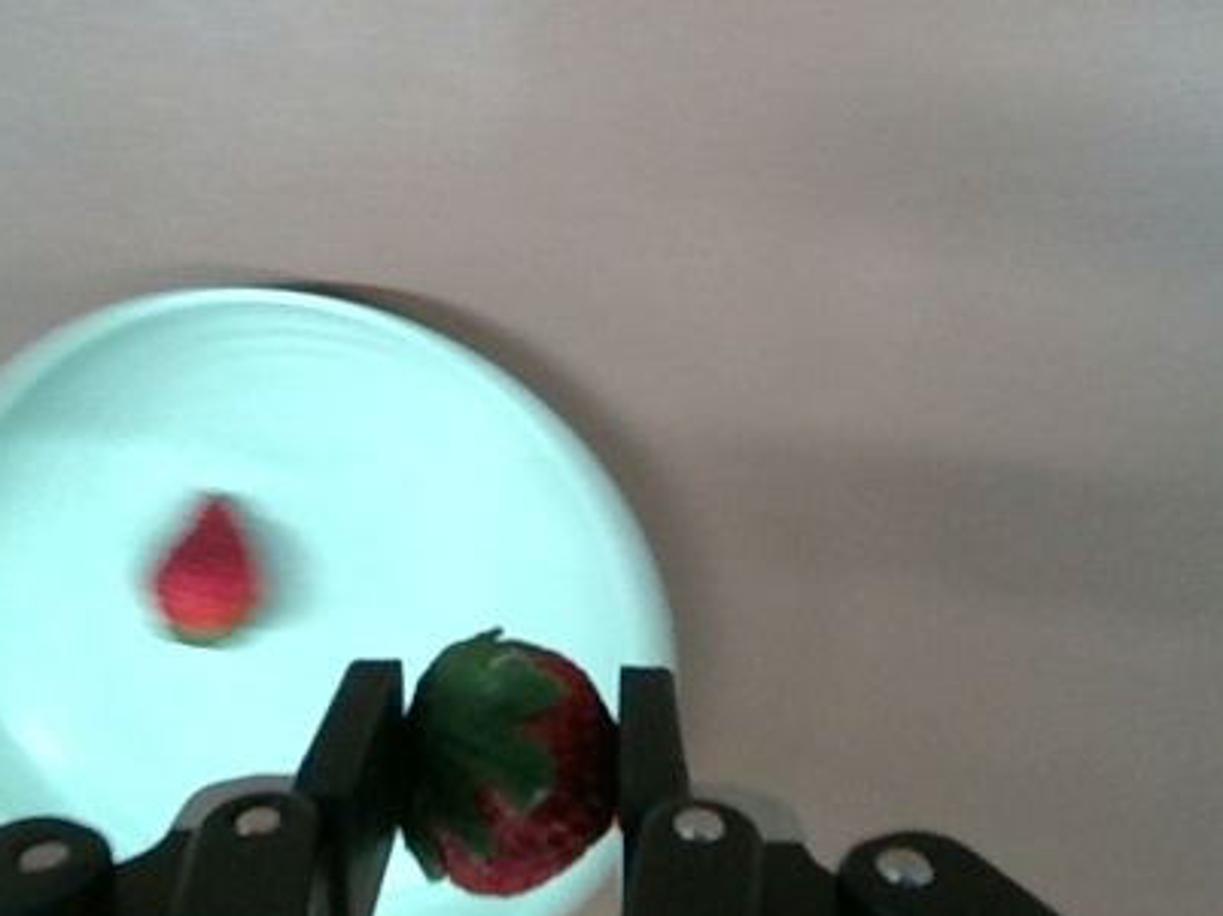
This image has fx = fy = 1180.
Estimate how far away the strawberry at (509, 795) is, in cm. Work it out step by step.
Physical size ~ 3.1 cm
Edges: (509, 640), (509, 896)
Size in pixels = 896 - 640 = 256 px
Distance = focal length * physical size / size in pixels = 1180 * 3.1 / 256 = 14.3 cm
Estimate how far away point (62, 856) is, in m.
0.108
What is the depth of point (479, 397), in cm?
29.3
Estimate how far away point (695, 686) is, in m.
0.322
